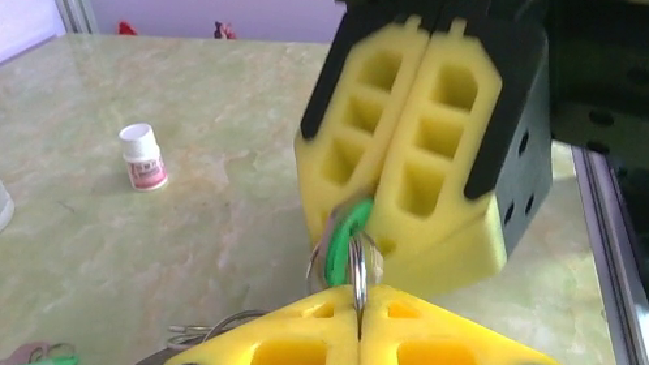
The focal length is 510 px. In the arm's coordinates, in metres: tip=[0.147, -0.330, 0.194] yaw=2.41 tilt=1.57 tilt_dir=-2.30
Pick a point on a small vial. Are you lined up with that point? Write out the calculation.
Small vial: at (141, 153)
Going straight down, the gripper lands at: (360, 280)
Error right in the picture ~ -0.187 m
Error up in the picture ~ 0.271 m
Picture right, in the arm's axes = (cos(yaw), sin(yaw)) = (cos(2.41), sin(2.41)) = (-0.744, 0.668)
Picture up, in the arm's axes = (-sin(yaw), cos(yaw)) = (-0.668, -0.744)
Move = error right * picture right + error up * picture up = -0.187 * (-0.744, 0.668) + 0.271 * (-0.668, -0.744) = (-0.042, -0.327) m
New position = tip + move = (0.147, -0.330) + (-0.042, -0.327) = (0.105, -0.657) m
Length of the move = sqrt((-0.042)**2 + (-0.327)**2) = 0.330 m
Lined up (within 0.02 m)? 0.330 >= 0.02, so no
